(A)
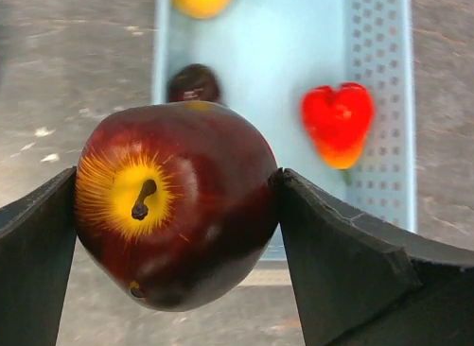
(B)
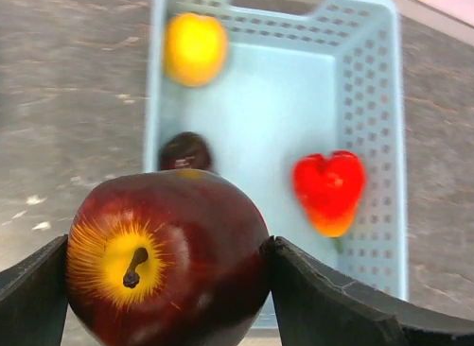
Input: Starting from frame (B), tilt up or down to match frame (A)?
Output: down
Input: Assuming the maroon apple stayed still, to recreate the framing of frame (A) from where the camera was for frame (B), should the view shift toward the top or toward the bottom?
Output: toward the bottom
